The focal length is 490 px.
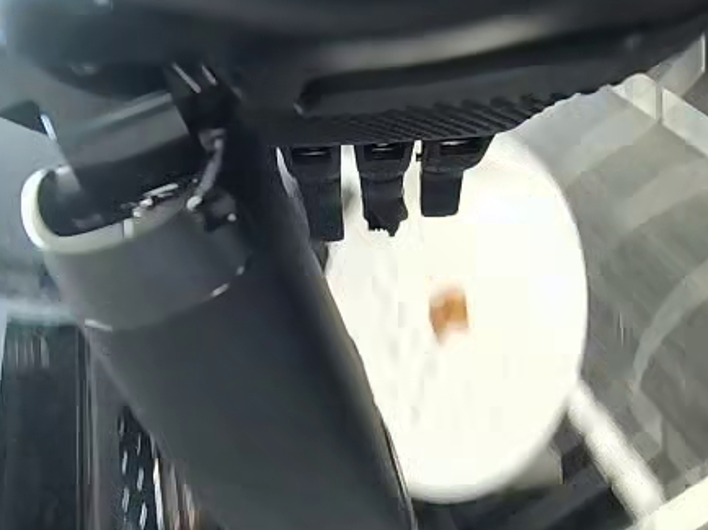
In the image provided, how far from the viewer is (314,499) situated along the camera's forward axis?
0.090 m

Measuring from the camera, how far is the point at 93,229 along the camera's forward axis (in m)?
0.063

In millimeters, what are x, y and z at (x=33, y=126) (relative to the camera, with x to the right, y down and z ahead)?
(-40, -17, 60)

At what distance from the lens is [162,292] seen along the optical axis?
62mm

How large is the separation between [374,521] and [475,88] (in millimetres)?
85

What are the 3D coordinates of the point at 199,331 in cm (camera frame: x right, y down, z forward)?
(-2.1, 0.9, 6.5)

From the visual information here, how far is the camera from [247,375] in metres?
0.071

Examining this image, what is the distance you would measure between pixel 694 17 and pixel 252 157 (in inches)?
2.00

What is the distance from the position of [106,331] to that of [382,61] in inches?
1.92

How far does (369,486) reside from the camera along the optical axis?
9.7 centimetres

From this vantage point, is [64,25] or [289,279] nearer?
[64,25]

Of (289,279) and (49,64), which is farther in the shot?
(289,279)

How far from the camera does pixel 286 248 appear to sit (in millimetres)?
72

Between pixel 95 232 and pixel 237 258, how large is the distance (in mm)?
18

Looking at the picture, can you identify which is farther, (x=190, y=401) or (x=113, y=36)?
(x=190, y=401)

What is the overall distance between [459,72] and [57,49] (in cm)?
4.3

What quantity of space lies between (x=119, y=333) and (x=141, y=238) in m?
0.014

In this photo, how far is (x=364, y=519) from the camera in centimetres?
10.0

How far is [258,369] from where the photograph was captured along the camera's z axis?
71mm

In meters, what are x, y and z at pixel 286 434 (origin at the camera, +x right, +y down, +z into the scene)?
(-0.011, 0.027, 0.079)

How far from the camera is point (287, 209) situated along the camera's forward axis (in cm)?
7.4
